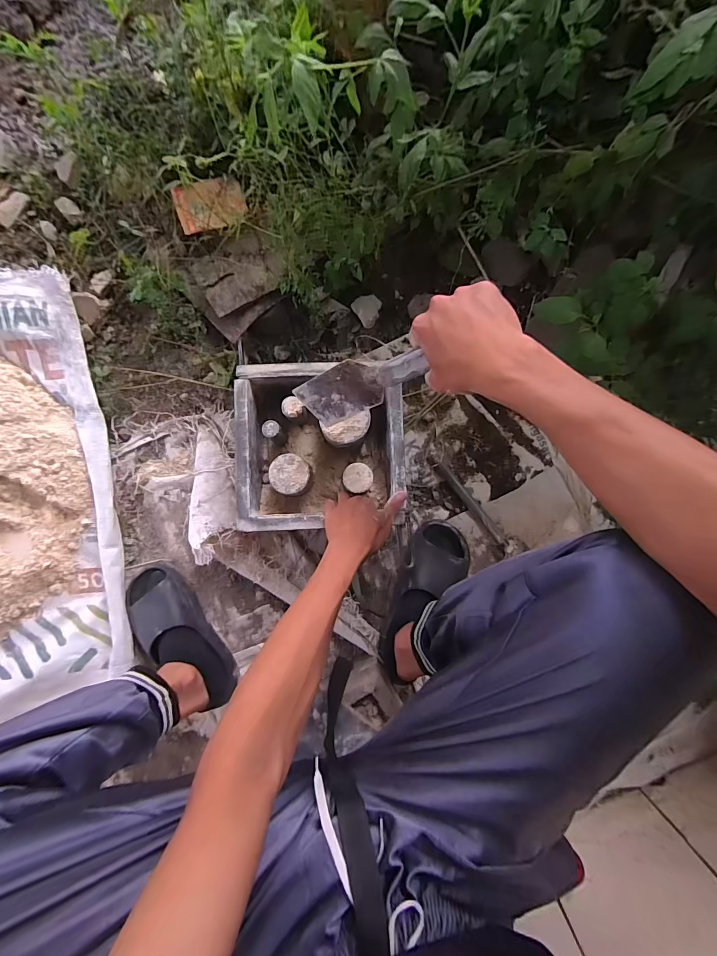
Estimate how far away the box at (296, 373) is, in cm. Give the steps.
Edges: (234, 447), (403, 447)
True span ~ 26.4 cm
Span in pixels = 403 - 234 = 169 px
Focal length ~ 380 px
Distance = focal length * true span / span in pixels = 380 * 26.4 / 169 = 59.4 cm
